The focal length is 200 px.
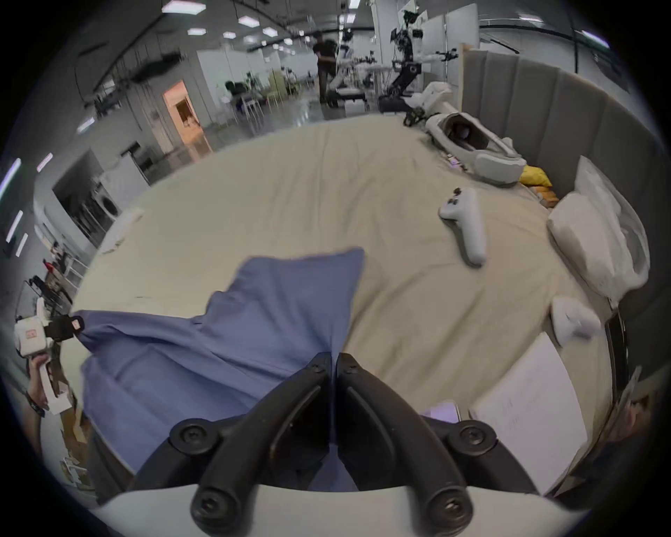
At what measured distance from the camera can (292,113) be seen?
3.181 metres

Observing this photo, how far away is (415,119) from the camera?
51.8 centimetres

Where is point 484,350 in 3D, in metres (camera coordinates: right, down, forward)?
(0.156, 0.086, 0.158)

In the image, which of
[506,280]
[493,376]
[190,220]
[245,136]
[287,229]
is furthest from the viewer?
[245,136]

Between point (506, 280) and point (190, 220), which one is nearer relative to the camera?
point (506, 280)

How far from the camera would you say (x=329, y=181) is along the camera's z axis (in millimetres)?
358

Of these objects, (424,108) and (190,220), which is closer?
(190,220)

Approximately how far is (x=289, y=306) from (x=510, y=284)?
10.73 inches

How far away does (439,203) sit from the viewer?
0.941ft

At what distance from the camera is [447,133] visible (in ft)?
1.292

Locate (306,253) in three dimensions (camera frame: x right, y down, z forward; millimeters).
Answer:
(-39, -21, 261)

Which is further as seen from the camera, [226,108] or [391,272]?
[226,108]

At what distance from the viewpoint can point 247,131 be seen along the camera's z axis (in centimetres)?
305.1

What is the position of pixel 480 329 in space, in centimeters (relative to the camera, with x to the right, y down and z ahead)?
(15.6, 6.6, 17.1)

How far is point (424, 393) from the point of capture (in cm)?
15.0

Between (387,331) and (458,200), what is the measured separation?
0.209m

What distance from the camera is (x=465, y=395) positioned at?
13.9 cm

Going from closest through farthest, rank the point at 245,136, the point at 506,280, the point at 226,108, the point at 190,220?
1. the point at 506,280
2. the point at 190,220
3. the point at 245,136
4. the point at 226,108

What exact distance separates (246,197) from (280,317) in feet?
0.994

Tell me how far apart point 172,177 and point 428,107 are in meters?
1.141

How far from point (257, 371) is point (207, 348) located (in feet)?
0.204

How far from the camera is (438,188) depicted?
31.0cm
